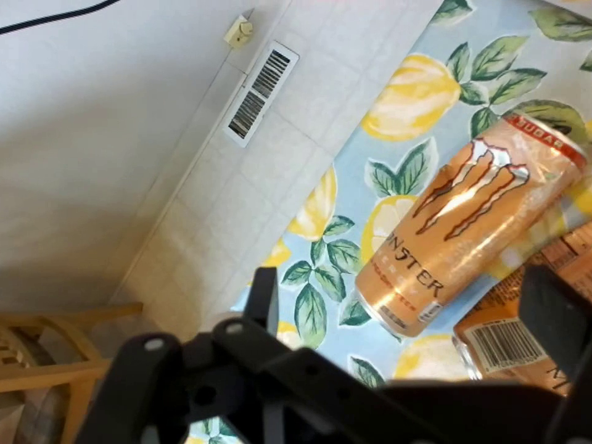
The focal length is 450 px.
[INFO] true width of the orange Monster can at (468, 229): 5.6 cm
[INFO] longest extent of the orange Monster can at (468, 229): 14.6 cm
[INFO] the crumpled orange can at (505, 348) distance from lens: 24.8 cm
